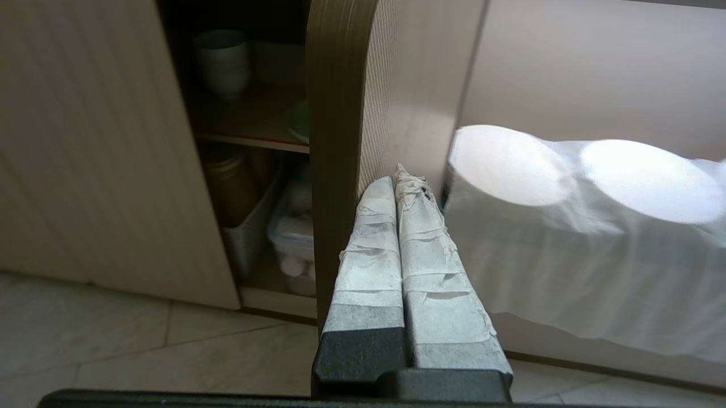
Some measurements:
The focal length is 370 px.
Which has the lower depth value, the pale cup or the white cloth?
The white cloth

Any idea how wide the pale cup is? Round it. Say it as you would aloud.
Four inches

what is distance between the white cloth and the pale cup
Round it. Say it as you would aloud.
Thirty inches

